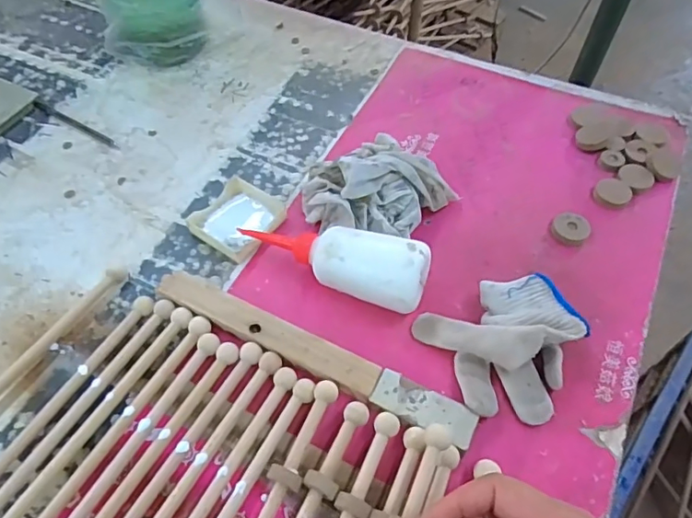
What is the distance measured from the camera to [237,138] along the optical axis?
608mm

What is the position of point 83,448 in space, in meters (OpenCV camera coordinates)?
(-0.201, 0.146, 0.406)

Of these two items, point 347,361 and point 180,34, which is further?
point 180,34

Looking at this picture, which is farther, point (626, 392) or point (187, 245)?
point (187, 245)

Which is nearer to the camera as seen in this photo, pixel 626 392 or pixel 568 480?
pixel 568 480

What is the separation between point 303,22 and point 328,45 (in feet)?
0.208

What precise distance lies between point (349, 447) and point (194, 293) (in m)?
0.187

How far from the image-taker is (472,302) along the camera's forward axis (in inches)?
18.81

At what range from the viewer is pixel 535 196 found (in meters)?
0.552

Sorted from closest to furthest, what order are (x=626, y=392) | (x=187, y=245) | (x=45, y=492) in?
(x=45, y=492)
(x=626, y=392)
(x=187, y=245)

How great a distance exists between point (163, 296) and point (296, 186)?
182 millimetres

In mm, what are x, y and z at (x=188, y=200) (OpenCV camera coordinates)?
(-165, -62, 556)

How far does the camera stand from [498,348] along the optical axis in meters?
0.418

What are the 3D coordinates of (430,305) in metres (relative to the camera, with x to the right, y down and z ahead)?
(0.076, 0.042, 0.476)

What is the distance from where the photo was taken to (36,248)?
0.519 meters

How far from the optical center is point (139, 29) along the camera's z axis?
622 millimetres

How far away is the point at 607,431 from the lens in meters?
0.417

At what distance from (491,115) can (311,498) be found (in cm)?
46.7

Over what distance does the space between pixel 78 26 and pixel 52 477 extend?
605mm

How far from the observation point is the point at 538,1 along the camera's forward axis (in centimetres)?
185.7

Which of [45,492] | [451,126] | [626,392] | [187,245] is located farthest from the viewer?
[451,126]

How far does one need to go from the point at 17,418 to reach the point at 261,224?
26.0 centimetres

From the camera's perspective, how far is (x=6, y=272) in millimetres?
503
